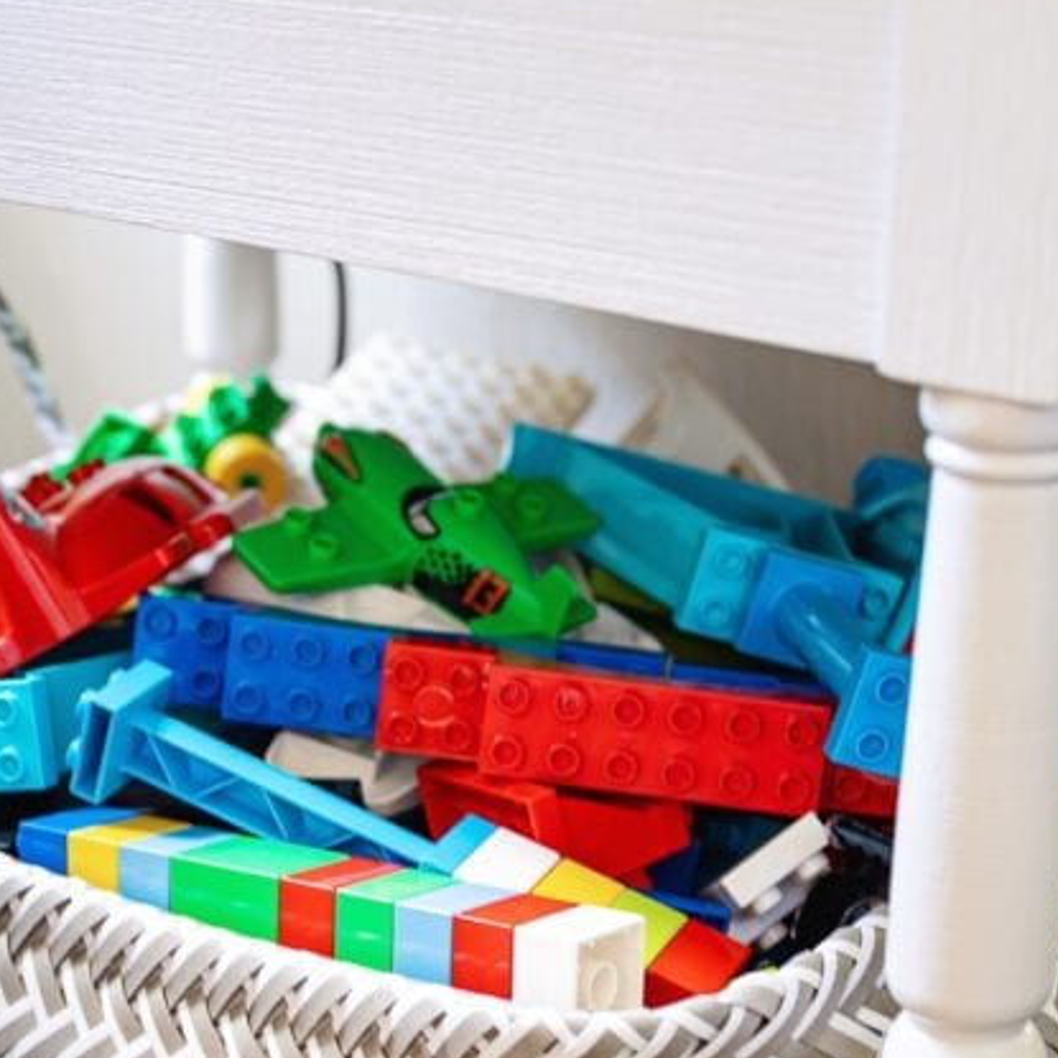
If I'm looking through this camera, how far away is the spot at [1018, 121]? Round it. 3 ft
Of the blue duplo block at [217, 776] and the spot at [776, 233], which has the smaller depth? the spot at [776, 233]
Find the depth of the spot at [197, 166]. Round it. 4 ft
